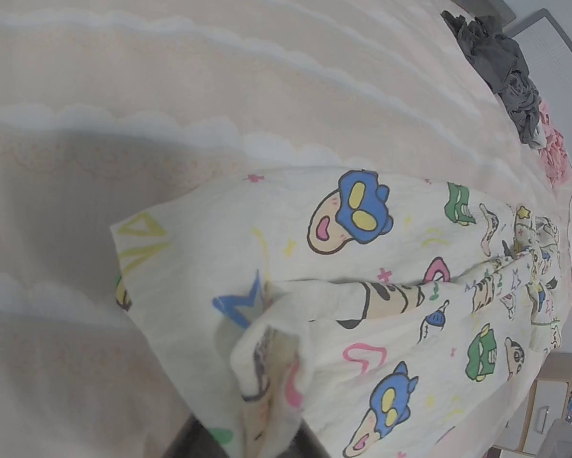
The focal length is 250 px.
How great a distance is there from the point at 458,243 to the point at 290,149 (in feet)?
0.407

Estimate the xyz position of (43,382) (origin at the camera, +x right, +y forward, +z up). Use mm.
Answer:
(-82, 52, -53)

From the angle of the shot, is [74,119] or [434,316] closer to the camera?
[74,119]

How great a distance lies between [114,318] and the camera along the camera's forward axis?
7.1 cm

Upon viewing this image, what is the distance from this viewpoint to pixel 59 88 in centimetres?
7.7

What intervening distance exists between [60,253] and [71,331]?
2.8 centimetres

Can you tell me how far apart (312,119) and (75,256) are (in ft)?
0.439

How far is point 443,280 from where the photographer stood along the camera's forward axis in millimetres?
133

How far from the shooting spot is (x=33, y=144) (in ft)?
0.224

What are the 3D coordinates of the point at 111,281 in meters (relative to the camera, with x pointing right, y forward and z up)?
(-0.061, 0.074, -0.018)

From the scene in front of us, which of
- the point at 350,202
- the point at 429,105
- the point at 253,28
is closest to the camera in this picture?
the point at 350,202

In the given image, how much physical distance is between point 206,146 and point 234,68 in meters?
0.057

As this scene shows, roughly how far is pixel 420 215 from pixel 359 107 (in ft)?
0.269

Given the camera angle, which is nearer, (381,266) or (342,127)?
(381,266)

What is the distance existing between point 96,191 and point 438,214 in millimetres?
185

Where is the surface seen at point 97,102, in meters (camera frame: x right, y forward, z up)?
(-0.081, 0.085, 0.058)

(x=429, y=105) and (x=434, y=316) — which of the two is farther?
(x=429, y=105)

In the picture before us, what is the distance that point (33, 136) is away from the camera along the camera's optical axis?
0.225ft

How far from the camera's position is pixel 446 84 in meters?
0.276

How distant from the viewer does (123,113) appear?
0.295ft

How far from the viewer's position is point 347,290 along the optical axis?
0.315 feet

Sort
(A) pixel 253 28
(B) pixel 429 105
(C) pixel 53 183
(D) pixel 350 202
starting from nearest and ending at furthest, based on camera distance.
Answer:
(C) pixel 53 183 < (D) pixel 350 202 < (A) pixel 253 28 < (B) pixel 429 105

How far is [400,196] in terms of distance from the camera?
134mm
